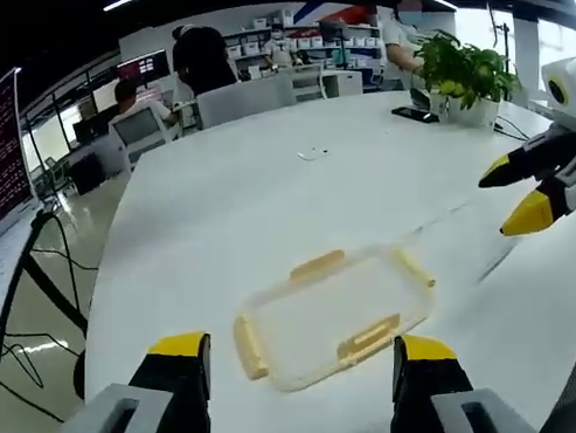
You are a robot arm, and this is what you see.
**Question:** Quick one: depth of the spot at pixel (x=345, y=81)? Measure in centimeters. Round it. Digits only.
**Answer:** 292

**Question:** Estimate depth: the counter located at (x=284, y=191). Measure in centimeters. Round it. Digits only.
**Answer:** 42

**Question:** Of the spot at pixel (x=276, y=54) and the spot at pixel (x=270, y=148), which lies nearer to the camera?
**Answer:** spot at pixel (x=270, y=148)

